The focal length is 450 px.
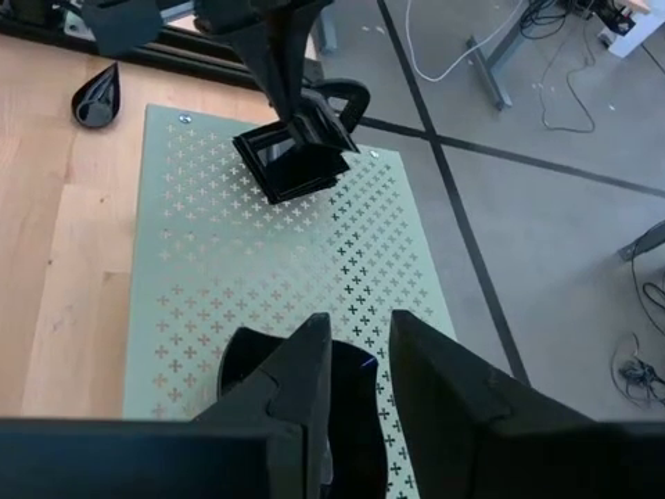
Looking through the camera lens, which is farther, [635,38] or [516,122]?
[635,38]

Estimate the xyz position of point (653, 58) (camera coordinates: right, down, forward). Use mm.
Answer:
(3197, -1903, 4613)

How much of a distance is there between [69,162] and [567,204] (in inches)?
100.97

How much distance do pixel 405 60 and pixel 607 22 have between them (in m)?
1.117

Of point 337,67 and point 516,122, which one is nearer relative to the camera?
point 337,67

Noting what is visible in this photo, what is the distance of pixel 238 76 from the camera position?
2.021 feet

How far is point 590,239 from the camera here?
240.3cm

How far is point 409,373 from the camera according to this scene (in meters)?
0.088

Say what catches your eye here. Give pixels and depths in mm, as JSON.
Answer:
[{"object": "square glossy black mini plate", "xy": [288, 164], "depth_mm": 334}]

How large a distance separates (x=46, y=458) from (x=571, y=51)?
4.579 metres

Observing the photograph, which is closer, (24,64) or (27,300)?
(27,300)

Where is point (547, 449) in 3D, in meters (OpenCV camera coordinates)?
(0.022, 0.021, 0.047)

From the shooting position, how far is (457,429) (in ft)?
0.221

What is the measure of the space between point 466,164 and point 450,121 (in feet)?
1.023

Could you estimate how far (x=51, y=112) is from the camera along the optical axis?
0.480 m

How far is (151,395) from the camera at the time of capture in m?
0.234

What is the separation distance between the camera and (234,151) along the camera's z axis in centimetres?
35.0

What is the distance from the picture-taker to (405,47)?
272.8 cm
